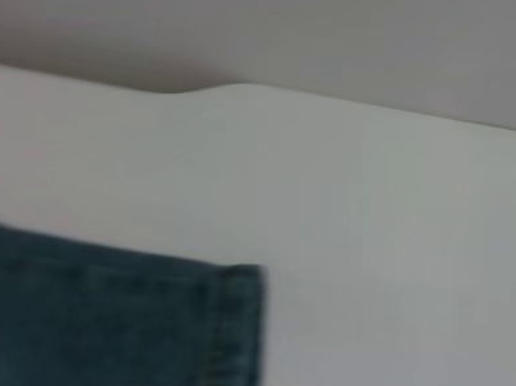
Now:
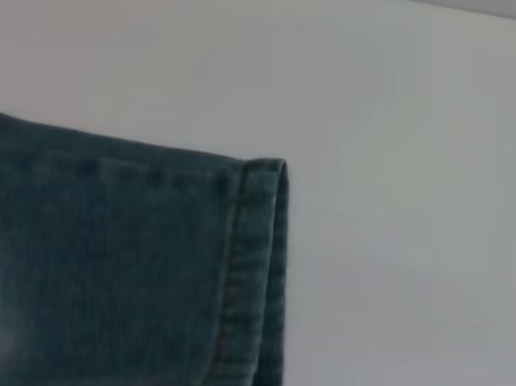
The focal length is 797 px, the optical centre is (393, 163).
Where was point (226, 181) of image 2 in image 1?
[205, 287]
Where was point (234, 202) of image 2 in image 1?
[214, 307]
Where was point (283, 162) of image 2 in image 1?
[260, 268]
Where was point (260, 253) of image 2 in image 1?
[238, 360]
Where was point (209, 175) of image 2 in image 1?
[189, 282]
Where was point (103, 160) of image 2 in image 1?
[90, 266]
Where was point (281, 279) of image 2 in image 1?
[257, 385]
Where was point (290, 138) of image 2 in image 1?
[268, 243]
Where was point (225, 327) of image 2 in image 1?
out of view
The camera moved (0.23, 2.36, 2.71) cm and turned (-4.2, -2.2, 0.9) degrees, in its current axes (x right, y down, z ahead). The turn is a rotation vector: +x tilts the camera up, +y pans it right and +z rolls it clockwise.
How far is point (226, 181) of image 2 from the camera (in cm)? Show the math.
In image 1: (205, 287)
Lens distortion: small
Without the rotation = (205, 287) rotated by (4.2, 2.2, -0.9) degrees = (240, 230)
Parallax in y = 230 - 181 = 49 px
Pixels from centre = 230 - 163 = 67 px
Depth = (focal length * move down - pixels from centre * move ahead) / parallax = (797 * 2.36 - 67 * 2.71) / 49 = (1880.92 - 181.57) / 49 = 1699.35 / 49 = 34.7 cm
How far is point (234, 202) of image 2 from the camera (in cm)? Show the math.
In image 1: (214, 307)
Lens distortion: small
Without the rotation = (214, 307) rotated by (4.2, 2.2, -0.9) degrees = (249, 249)
Parallax in y = 249 - 202 = 47 px
Pixels from centre = 249 - 163 = 86 px
Depth = (focal length * move down - pixels from centre * move ahead) / parallax = (797 * 2.36 - 86 * 2.71) / 47 = (1880.92 - 233.06) / 47 = 1647.86 / 47 = 35.1 cm
